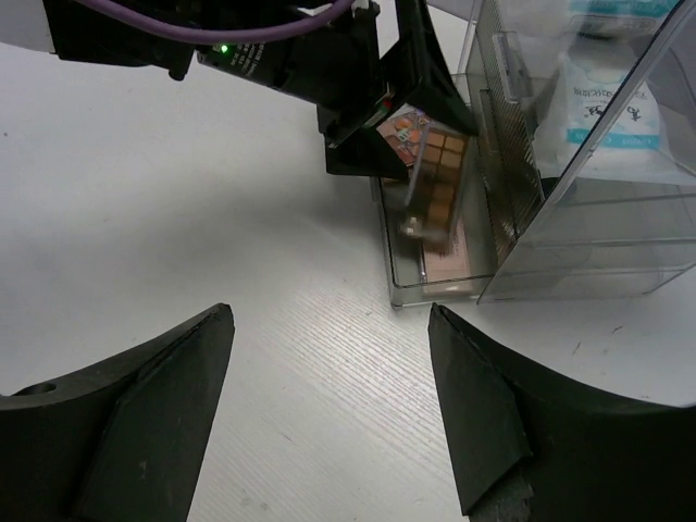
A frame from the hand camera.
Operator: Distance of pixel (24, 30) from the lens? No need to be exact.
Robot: 0.22m.
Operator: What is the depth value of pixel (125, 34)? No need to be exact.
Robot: 0.24m.
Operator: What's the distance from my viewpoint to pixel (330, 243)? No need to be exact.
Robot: 0.43m.
